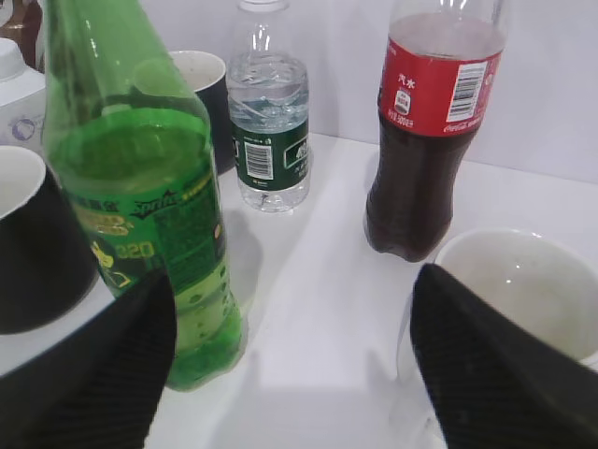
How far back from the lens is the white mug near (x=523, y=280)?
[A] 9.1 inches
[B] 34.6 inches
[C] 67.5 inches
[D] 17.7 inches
A

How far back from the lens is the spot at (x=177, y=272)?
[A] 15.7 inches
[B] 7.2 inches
B

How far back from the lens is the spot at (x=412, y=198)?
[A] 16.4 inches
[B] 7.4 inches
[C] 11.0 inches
C

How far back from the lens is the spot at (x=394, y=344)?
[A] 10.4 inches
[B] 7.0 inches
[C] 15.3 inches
A

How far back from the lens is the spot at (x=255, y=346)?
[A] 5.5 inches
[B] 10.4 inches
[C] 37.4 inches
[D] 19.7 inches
B

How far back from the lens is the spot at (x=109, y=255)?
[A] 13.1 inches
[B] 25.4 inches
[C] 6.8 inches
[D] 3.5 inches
C

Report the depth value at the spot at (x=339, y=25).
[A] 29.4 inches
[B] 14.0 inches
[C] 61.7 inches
B

